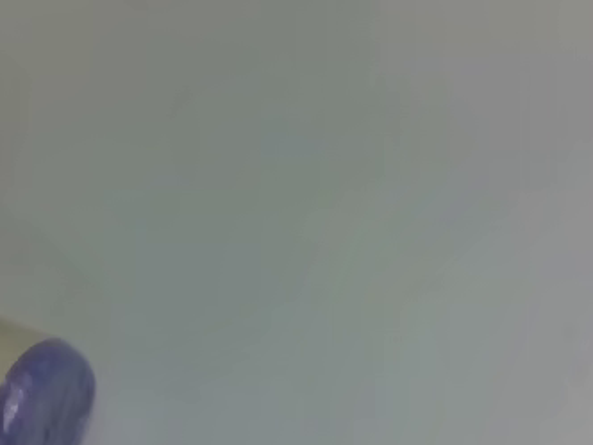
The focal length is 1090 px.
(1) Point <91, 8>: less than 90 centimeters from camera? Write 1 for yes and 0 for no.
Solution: 1
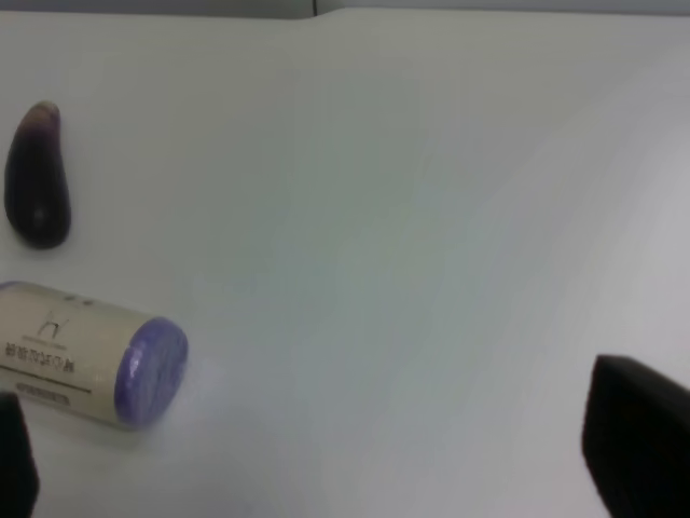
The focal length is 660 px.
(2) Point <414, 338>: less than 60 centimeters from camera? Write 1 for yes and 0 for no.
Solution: 1
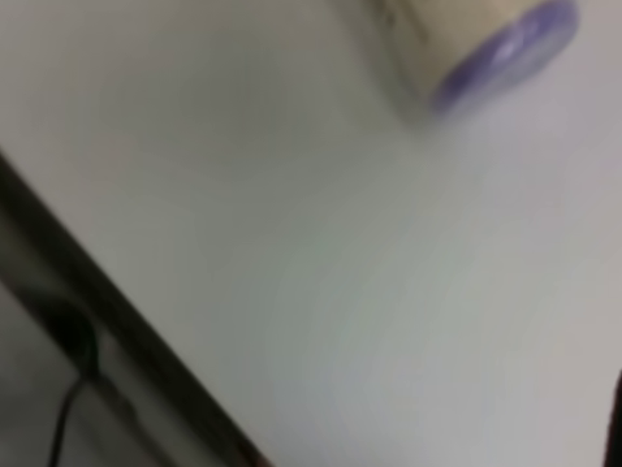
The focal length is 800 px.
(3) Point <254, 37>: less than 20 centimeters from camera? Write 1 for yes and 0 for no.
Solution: 0
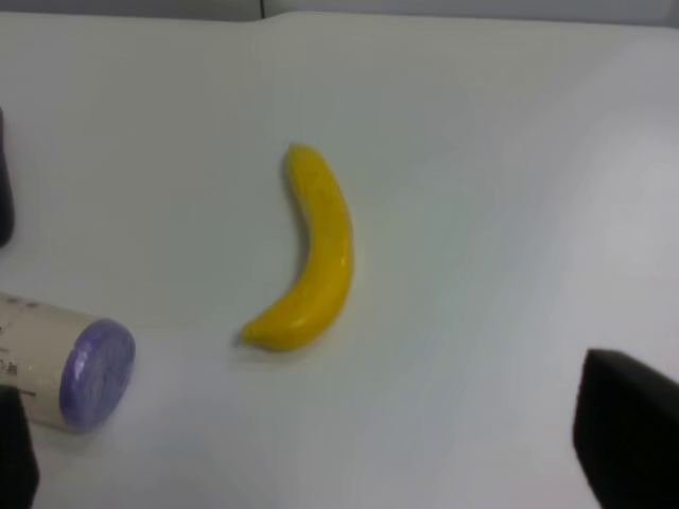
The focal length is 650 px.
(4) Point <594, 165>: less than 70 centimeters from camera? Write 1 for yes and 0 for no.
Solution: 1
